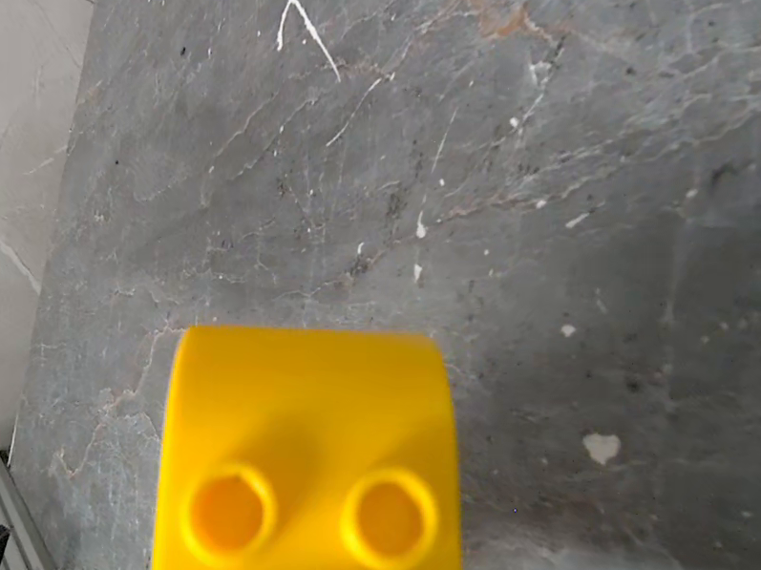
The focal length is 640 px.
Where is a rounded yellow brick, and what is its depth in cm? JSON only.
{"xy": [389, 514], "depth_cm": 6.8}
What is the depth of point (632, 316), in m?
0.145
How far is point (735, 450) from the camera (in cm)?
12.5
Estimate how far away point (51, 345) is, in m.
0.523
